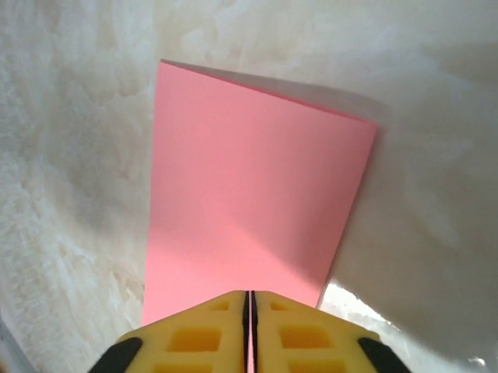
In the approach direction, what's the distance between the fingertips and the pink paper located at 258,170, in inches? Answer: About 1.3 inches.
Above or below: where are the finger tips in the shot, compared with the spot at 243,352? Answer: Above.
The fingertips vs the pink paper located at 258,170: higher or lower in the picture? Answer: Lower.
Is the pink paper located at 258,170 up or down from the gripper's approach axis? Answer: Up.
